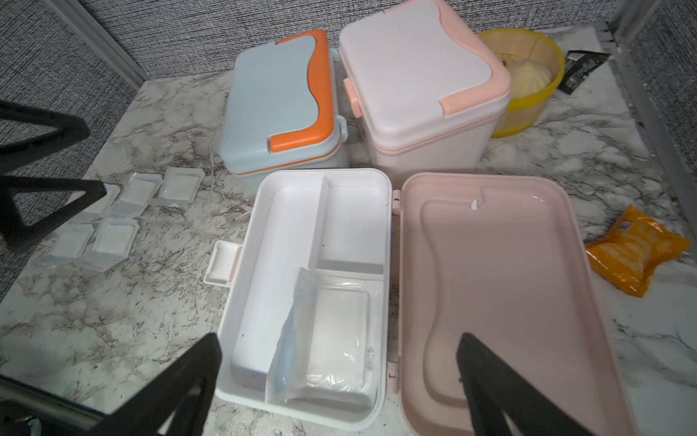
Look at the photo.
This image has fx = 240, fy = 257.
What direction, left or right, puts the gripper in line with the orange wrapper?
right
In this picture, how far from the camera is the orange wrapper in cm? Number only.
28.4
